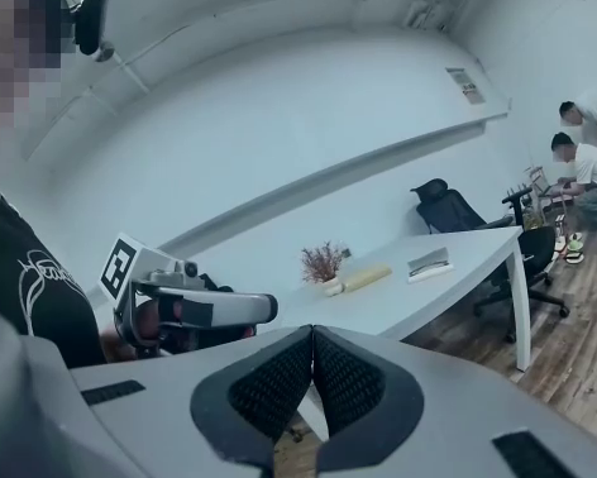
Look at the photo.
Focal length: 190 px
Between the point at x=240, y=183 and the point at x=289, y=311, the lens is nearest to the point at x=289, y=311.
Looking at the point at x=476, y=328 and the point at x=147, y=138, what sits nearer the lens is the point at x=476, y=328.
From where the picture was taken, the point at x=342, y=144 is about 4.4ft away.
